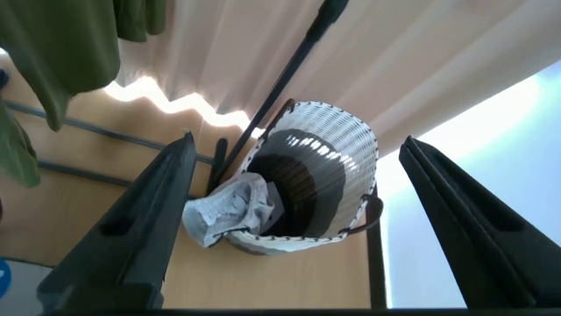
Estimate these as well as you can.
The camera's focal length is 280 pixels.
**Question:** Estimate the distance between the camera and the spot at (264, 258). A rough figure will do.
**Answer:** 1.02 metres

**Question:** Of the spot at (128, 132) and the spot at (402, 230), which sits deeper in the scene?
**Answer:** the spot at (402, 230)

**Question:** Can you tell me which is farther away, the spot at (334, 50) or the spot at (264, 162)?
**Answer:** the spot at (264, 162)

**Question:** So is the spot at (222, 63) further from the camera than 0.4 metres, would you say? Return a boolean.
**Answer:** true

**Question:** How much distance separates the camera from the spot at (72, 232)? A rough figure will do.
**Answer:** 0.78 metres

